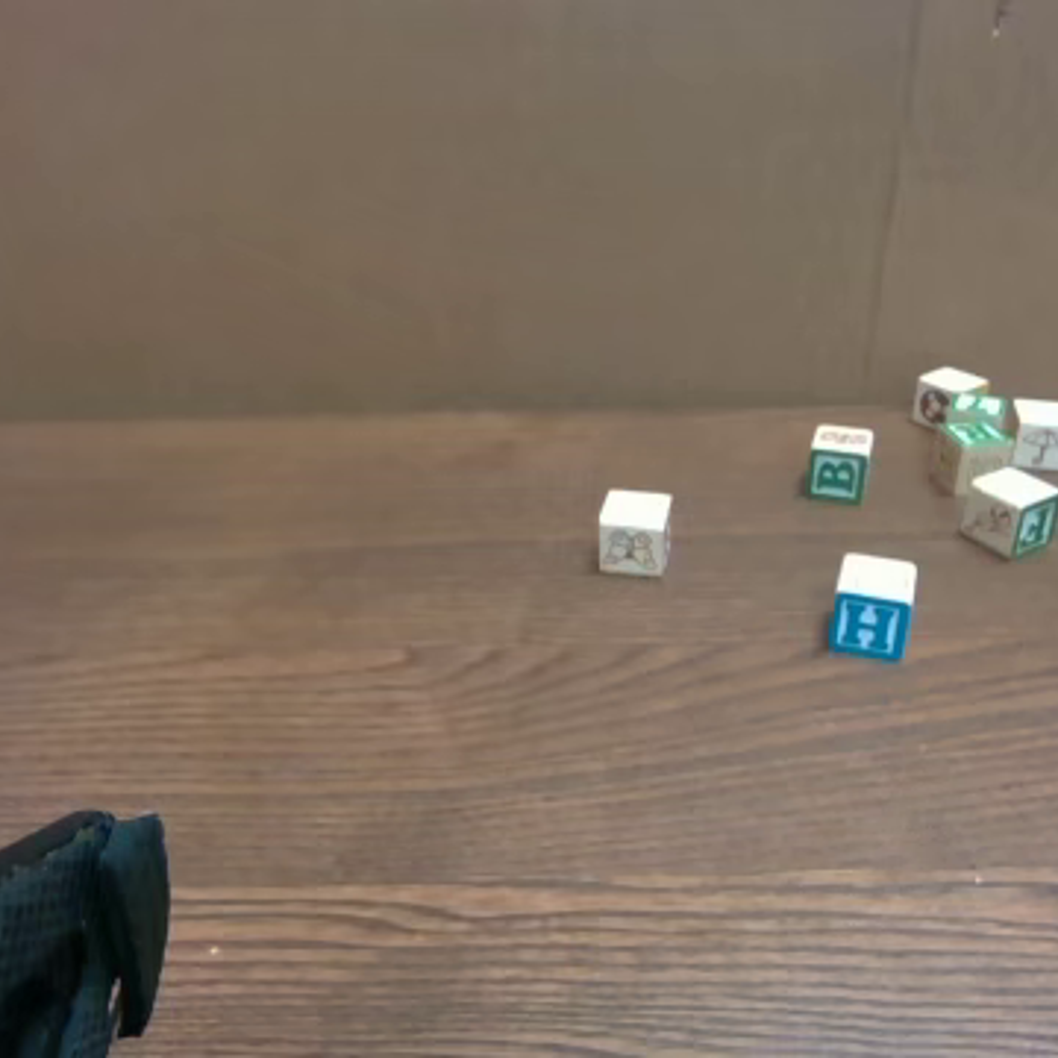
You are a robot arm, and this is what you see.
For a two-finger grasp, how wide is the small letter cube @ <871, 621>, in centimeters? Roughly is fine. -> approximately 3 centimeters
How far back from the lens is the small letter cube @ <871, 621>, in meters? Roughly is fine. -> approximately 0.39 meters
